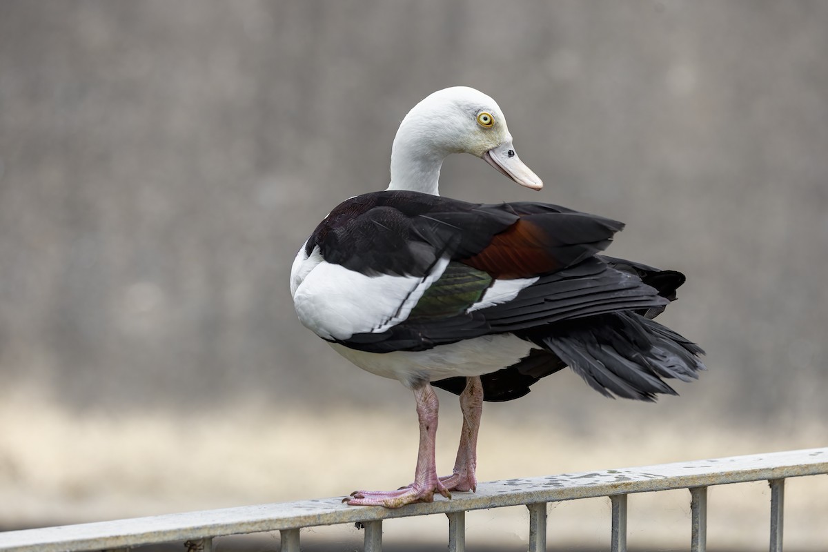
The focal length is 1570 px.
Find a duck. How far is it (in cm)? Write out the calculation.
Pixel: (479, 291)
Edges: (320, 222), (688, 381)
Size in pixels = √((688 - 320)² + (381 - 222)²) = 401 px
Physical size ≈ 29.5 cm
Depth = focal length · physical size / size in pixels = 1570 · 29.5 / 401 = 115.5 cm
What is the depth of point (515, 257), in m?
1.134
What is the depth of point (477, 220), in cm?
115.1
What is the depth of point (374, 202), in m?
1.209
